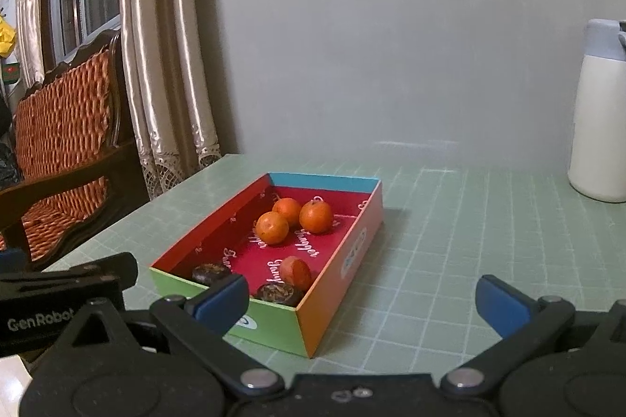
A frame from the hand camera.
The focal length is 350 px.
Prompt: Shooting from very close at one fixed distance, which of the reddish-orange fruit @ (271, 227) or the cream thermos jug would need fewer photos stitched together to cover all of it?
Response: the reddish-orange fruit

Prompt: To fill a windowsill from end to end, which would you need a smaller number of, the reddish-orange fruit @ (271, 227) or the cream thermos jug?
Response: the cream thermos jug

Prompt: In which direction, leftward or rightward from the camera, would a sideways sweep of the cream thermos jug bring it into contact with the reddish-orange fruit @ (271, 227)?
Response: leftward

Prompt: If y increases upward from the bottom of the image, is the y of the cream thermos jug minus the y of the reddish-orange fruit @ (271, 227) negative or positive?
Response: positive

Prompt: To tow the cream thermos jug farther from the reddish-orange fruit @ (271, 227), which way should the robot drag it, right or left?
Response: right

